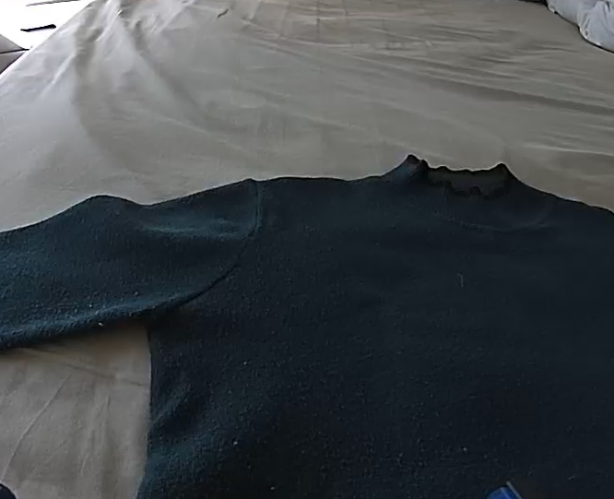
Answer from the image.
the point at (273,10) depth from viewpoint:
43.7 inches.
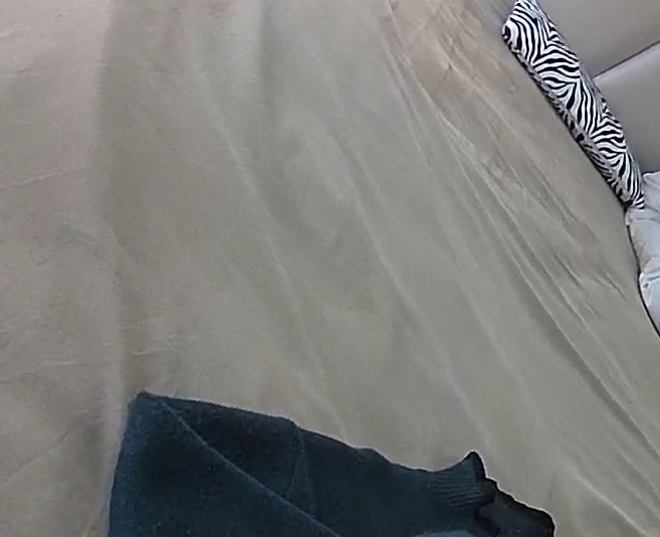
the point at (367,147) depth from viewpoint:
19.0 inches.
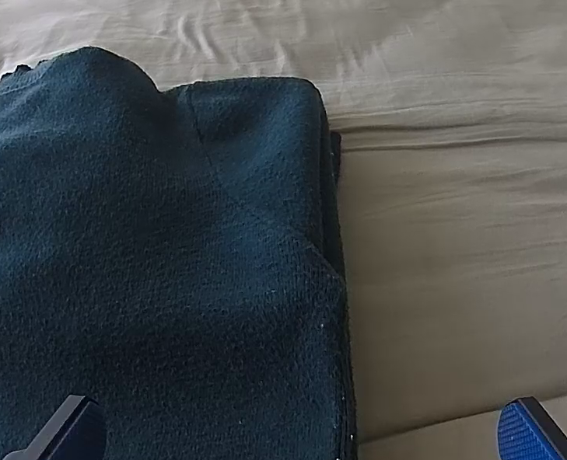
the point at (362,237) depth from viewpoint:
9.7 inches.
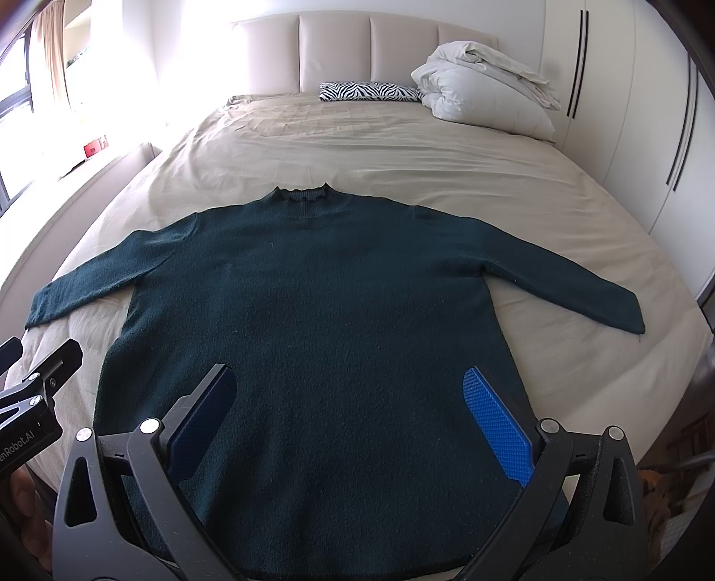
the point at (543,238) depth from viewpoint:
17.6 inches.
